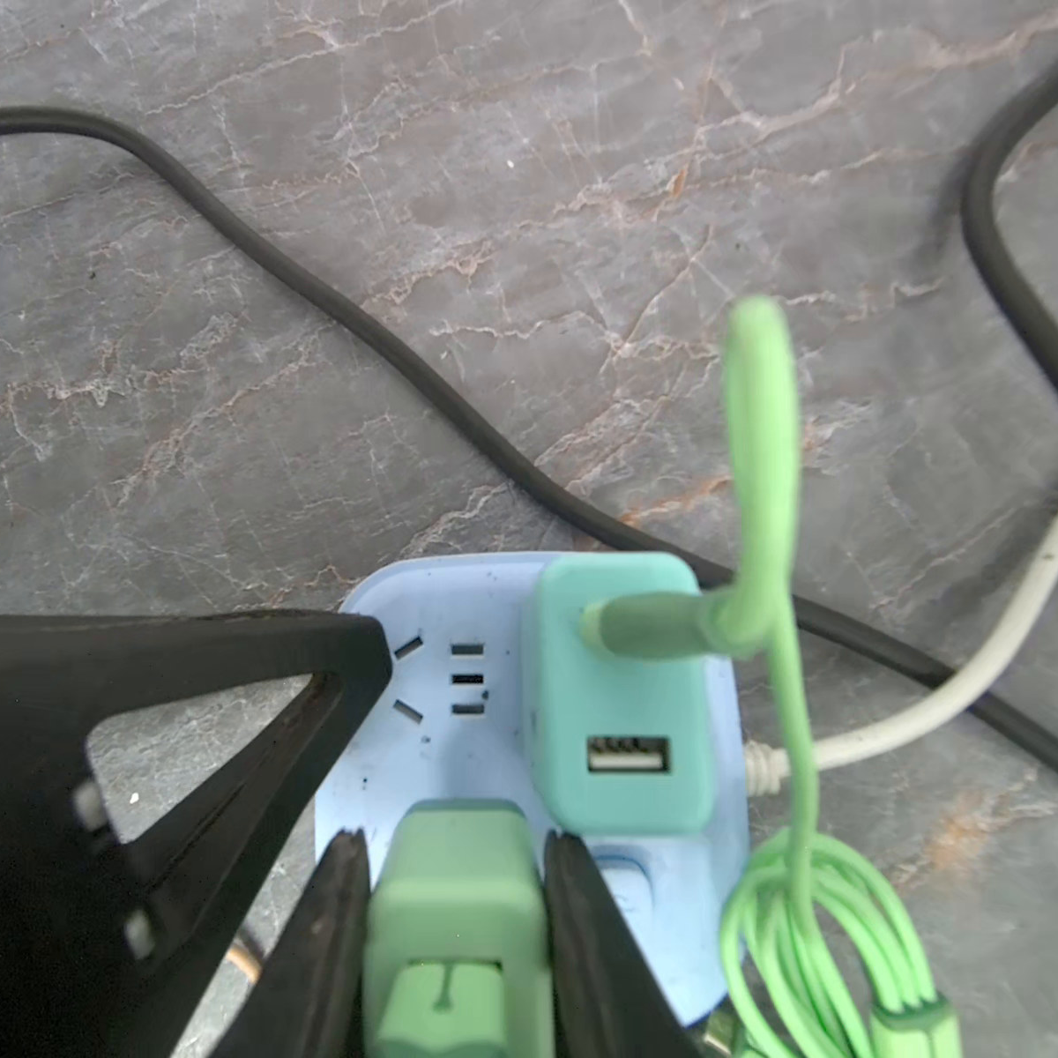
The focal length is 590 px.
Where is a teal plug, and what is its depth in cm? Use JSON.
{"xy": [622, 695], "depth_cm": 9.1}
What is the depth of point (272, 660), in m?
0.11
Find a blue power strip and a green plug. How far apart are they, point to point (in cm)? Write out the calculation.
Blue power strip: pixel (433, 742), depth ≈ 13.8 cm
Green plug: pixel (452, 925), depth ≈ 7.4 cm
Difference across the image ≈ 0.5 cm
Depth difference = 13.8 − 7.4 = 6.4 cm
Straight-line distance = √(difference across the image² + depth difference²) = √(0.5² + 6.4²) = 6.4 cm
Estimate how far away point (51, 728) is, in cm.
8.0
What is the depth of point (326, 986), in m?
0.07
